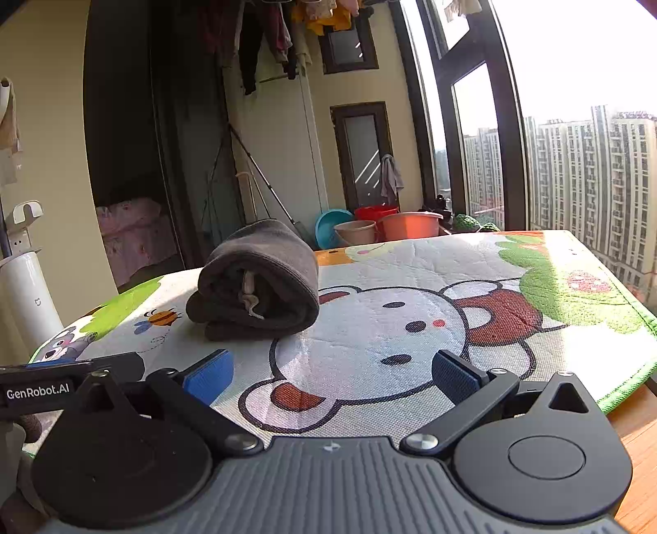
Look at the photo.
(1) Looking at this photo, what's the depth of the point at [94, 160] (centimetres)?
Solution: The point at [94, 160] lies at roughly 128 cm from the camera.
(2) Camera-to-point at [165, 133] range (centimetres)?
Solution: From where the picture was taken, the point at [165, 133] is about 136 cm away.
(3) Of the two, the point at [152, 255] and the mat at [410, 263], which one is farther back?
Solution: Between the point at [152, 255] and the mat at [410, 263], the greater distance from the camera belongs to the point at [152, 255].
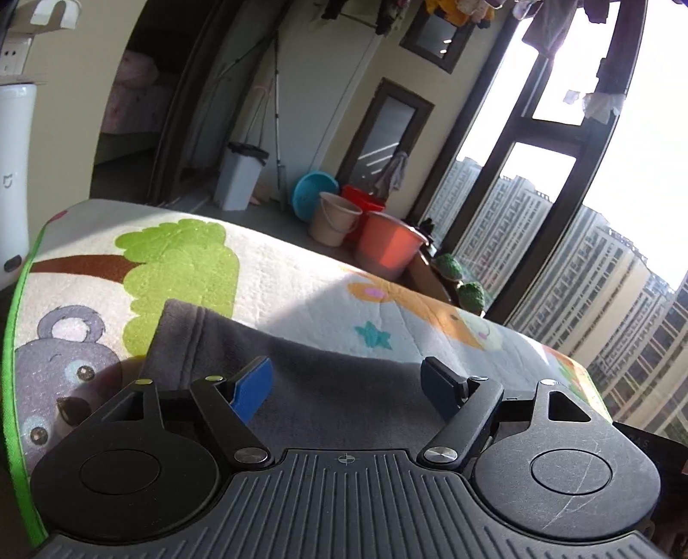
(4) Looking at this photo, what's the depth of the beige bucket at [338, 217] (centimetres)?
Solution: The beige bucket at [338, 217] lies at roughly 187 cm from the camera.
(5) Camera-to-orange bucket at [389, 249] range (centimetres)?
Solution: From where the picture was taken, the orange bucket at [389, 249] is about 181 cm away.
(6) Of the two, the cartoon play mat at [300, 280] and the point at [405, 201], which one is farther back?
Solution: Between the cartoon play mat at [300, 280] and the point at [405, 201], the greater distance from the camera belongs to the point at [405, 201].
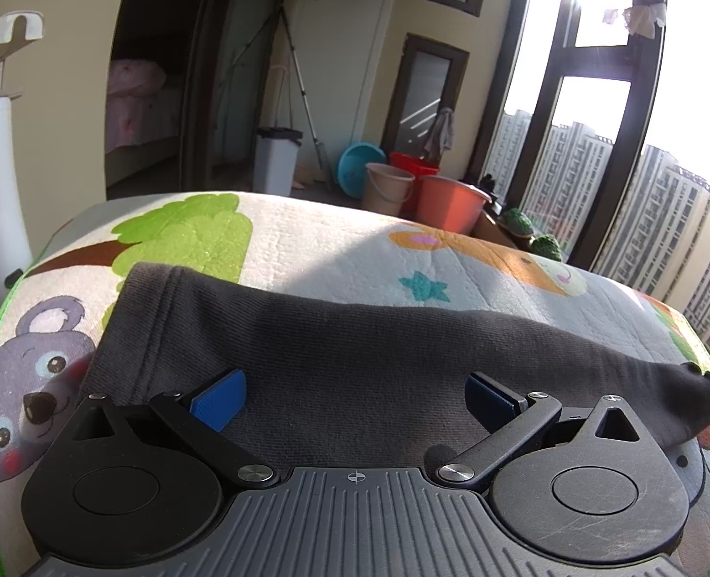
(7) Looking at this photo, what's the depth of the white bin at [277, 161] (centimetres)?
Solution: The white bin at [277, 161] lies at roughly 169 cm from the camera.
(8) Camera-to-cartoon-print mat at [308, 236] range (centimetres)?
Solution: From where the picture was taken, the cartoon-print mat at [308, 236] is about 32 cm away.
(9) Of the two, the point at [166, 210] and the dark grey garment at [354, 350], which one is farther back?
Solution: Between the point at [166, 210] and the dark grey garment at [354, 350], the greater distance from the camera belongs to the point at [166, 210].
